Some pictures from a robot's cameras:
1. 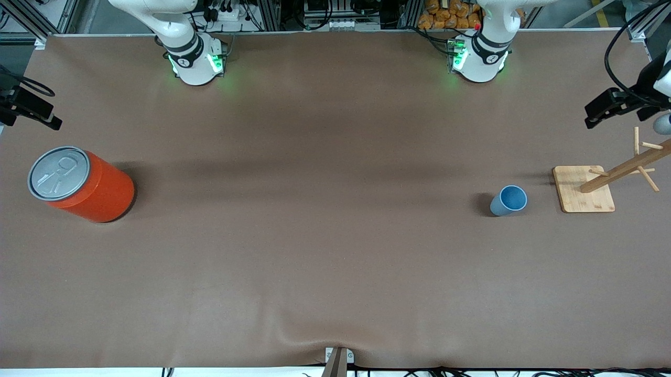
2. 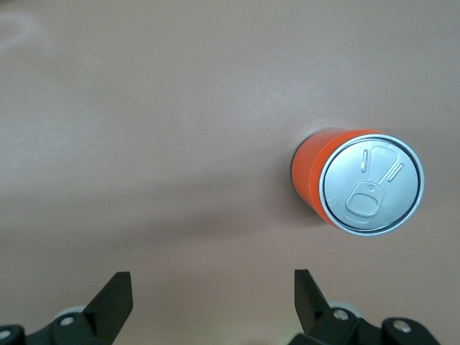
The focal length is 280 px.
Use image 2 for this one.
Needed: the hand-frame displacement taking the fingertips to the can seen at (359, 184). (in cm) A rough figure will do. right by 22 cm, up by 1 cm, forward by 28 cm
